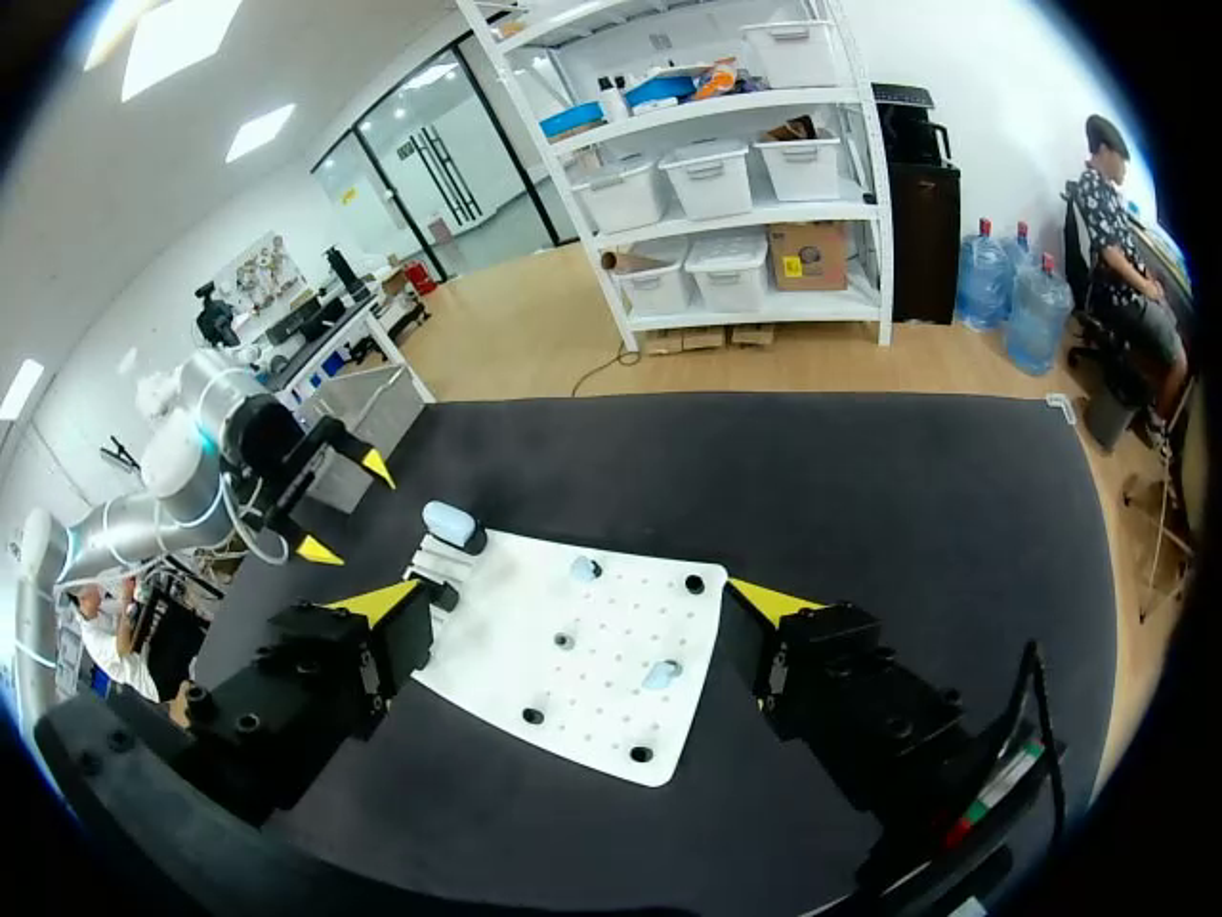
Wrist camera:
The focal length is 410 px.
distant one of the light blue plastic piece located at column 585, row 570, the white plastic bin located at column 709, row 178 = white plastic bin
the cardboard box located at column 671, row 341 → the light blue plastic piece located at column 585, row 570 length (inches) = 61.9
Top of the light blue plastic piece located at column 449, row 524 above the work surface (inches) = 2.3
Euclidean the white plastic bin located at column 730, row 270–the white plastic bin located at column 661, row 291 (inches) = 12.5
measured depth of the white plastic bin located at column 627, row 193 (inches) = 48.2
